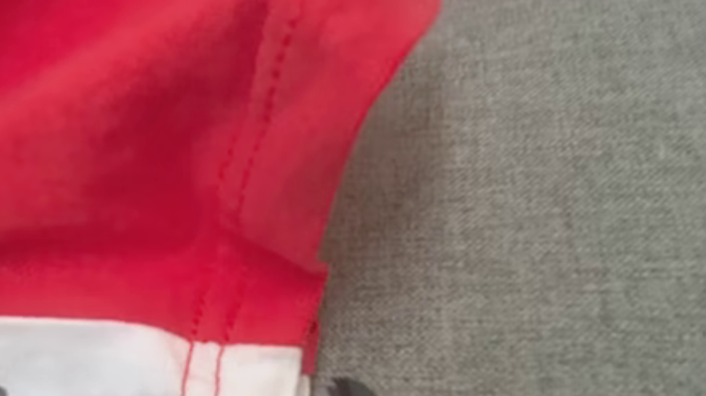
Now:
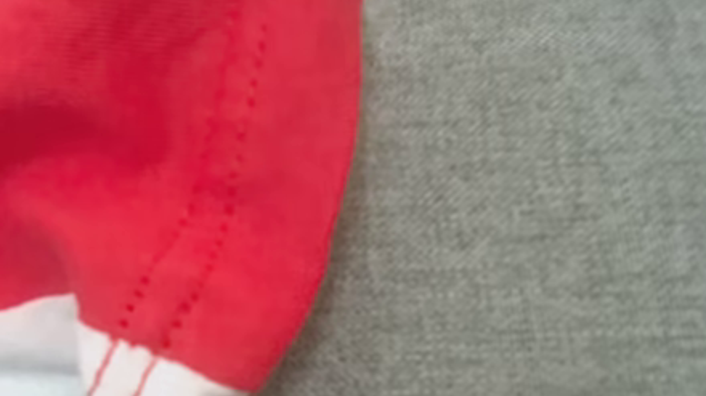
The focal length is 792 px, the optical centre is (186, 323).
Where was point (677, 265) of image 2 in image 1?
out of view
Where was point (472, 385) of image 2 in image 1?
out of view
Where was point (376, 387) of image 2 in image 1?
out of view
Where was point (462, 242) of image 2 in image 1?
out of view
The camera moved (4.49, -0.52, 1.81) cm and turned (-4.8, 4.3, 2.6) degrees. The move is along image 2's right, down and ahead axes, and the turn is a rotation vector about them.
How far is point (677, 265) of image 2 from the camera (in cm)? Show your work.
Same point in image 1: out of view, so can't triangulate
Depth ~ 9.3 cm
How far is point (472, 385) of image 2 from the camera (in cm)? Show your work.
Same point in image 1: out of view, so can't triangulate
Depth ~ 9.3 cm
